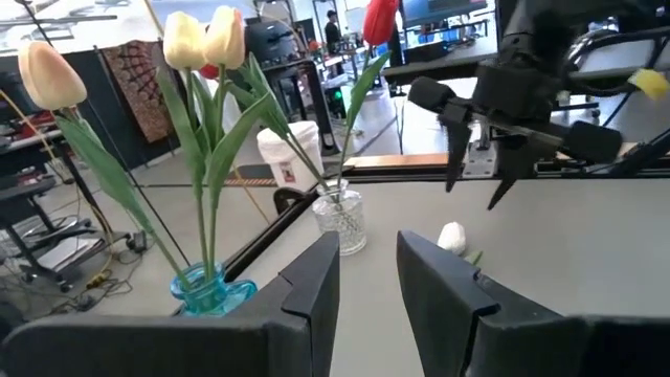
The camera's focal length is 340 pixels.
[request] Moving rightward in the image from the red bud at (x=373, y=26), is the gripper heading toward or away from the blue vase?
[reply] away from
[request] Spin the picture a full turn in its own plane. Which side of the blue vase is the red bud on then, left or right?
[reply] right
